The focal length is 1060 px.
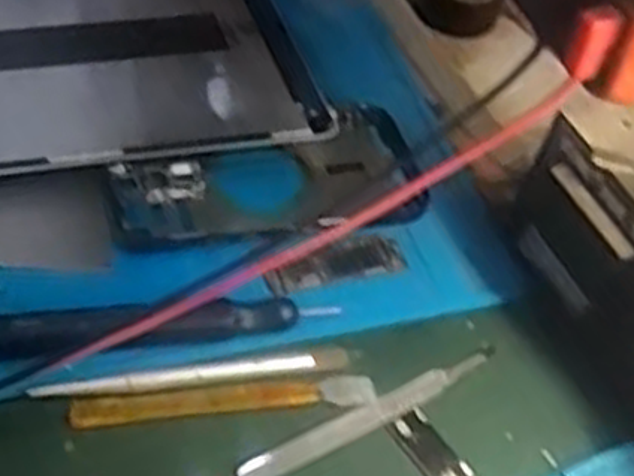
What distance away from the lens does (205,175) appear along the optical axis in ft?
1.584

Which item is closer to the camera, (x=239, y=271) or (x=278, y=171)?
(x=239, y=271)

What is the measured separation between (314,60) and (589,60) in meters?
0.223

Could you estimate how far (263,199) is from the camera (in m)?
0.485

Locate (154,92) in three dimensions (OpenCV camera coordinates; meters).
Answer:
(-0.081, -0.073, 0.525)

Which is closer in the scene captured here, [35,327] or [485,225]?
[35,327]

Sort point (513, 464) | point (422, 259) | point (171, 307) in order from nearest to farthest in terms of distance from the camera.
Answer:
point (171, 307) < point (513, 464) < point (422, 259)

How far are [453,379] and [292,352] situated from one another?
67 mm

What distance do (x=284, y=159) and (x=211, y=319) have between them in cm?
9.9

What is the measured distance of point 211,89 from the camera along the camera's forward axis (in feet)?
1.747

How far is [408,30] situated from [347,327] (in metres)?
0.178

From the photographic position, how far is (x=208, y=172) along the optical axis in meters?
0.483

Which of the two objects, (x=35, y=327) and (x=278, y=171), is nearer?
(x=35, y=327)

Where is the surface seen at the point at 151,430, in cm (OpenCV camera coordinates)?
(-6.3, 7.4, 40.9)

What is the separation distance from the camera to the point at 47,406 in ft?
1.321

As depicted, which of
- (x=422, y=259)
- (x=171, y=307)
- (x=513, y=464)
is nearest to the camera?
(x=171, y=307)

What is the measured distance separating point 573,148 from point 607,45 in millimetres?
97

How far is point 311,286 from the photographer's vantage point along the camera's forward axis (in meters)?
0.459

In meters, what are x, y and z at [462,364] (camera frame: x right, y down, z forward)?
(0.059, 0.052, 0.453)

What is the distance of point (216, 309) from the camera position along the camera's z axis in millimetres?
427

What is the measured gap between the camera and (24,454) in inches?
15.51

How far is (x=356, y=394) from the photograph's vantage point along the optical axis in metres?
0.435

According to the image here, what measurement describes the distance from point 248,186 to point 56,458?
15.5 cm
